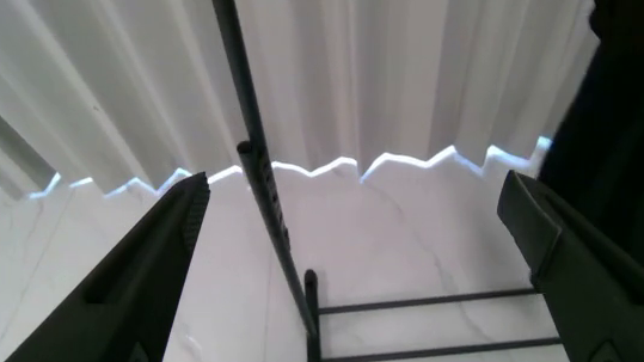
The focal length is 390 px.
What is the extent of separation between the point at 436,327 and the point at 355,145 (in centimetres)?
61.5

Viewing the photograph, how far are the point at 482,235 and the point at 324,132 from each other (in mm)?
596

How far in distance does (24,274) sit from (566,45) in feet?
5.620

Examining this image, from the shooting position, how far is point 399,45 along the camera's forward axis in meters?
1.052

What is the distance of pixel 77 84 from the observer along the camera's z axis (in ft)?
3.573

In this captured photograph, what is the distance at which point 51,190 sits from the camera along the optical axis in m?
1.403

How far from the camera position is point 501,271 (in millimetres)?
1111

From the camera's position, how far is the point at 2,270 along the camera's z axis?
3.915 feet

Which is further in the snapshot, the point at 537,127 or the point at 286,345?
the point at 537,127

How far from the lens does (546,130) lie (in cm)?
129.2

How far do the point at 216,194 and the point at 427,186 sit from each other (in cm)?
71.7

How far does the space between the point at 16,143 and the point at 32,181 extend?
0.145 m

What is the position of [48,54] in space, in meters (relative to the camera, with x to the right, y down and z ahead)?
(-0.716, -0.331, 1.023)

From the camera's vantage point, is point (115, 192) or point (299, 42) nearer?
point (299, 42)

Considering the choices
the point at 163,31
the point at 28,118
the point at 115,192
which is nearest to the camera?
the point at 163,31

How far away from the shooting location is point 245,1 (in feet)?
3.123

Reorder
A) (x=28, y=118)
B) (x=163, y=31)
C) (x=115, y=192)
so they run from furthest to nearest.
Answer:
(x=115, y=192) → (x=28, y=118) → (x=163, y=31)

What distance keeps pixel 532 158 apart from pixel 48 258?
1644 mm

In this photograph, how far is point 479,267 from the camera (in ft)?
3.684

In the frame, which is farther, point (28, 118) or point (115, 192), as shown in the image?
point (115, 192)

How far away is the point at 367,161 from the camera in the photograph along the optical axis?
53.09 inches

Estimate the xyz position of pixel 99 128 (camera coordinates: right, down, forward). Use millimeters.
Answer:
(-695, -164, 1217)

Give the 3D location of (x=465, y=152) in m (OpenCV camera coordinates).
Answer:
(0.495, -0.098, 1.349)
